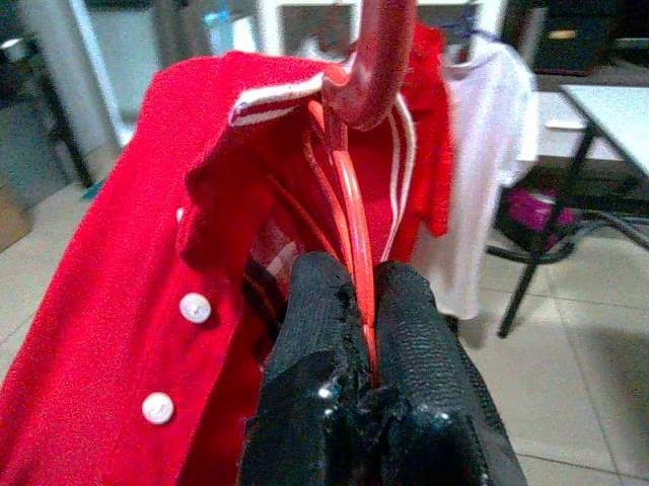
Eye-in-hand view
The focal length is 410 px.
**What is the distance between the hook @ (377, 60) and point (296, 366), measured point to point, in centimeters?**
About 4.5 cm

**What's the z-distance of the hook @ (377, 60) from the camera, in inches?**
About 2.2 in

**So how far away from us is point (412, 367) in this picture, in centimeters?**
About 6.1 cm

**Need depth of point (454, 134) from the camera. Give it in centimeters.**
About 79.3 cm

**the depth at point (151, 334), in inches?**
About 5.7 in

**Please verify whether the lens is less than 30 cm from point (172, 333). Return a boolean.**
True

